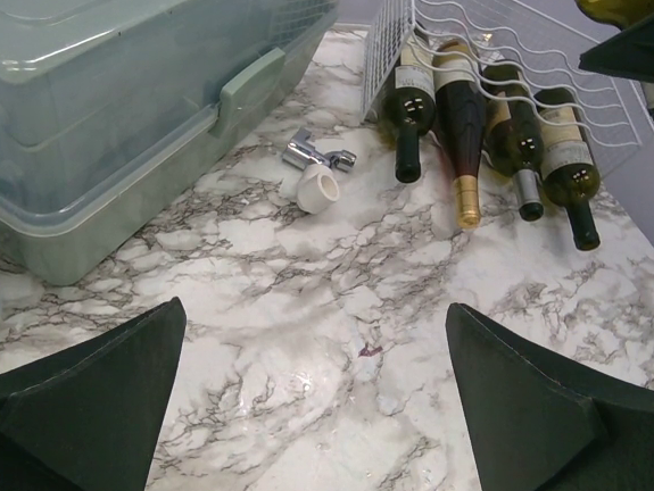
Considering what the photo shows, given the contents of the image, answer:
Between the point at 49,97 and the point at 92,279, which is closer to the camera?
the point at 49,97

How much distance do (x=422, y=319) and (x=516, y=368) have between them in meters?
0.388

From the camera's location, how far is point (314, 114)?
0.585 m

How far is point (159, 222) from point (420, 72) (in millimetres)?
374

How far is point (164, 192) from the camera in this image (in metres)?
0.392

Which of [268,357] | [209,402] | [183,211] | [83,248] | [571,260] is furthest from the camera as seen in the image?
[571,260]

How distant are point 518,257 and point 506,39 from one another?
57.6 cm

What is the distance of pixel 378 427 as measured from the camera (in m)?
0.390

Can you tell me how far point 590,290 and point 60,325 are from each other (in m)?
0.622

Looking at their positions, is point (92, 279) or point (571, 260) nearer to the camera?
point (92, 279)

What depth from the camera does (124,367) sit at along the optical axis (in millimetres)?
107

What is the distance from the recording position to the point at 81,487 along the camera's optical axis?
0.291 feet

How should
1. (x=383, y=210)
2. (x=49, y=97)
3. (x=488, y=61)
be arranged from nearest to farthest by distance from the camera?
(x=49, y=97), (x=383, y=210), (x=488, y=61)

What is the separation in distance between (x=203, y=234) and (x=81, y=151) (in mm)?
180

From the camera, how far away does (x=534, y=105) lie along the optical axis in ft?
2.082

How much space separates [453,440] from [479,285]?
0.191 m

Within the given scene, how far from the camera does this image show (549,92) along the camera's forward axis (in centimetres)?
71.2

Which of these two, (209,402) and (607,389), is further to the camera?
(209,402)

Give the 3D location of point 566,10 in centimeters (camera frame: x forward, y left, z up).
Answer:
(81.4, -44.1, 43.2)

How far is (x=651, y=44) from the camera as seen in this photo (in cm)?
31.5

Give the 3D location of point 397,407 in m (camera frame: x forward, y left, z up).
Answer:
(0.407, -0.065, -0.150)

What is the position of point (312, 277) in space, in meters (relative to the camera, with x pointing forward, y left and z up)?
(0.450, 0.015, -0.033)

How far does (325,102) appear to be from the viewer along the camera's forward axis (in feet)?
1.991
